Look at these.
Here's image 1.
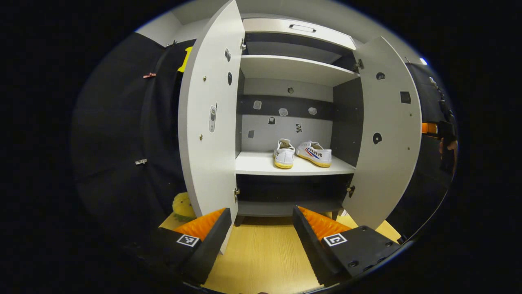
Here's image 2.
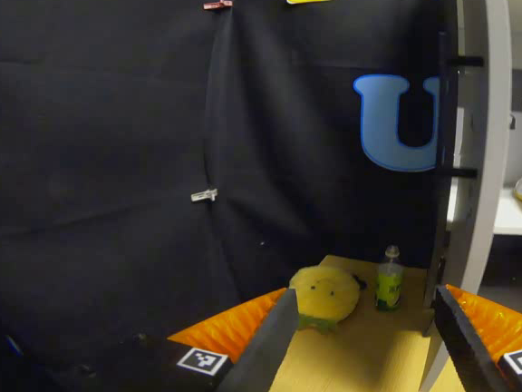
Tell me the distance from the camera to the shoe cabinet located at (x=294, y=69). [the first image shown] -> Roughly 449 millimetres.
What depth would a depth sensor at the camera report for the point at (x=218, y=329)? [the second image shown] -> Roughly 118 millimetres.
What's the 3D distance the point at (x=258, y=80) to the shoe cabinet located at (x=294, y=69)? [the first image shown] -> Roughly 204 millimetres.
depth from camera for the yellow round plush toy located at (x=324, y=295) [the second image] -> Roughly 591 millimetres.
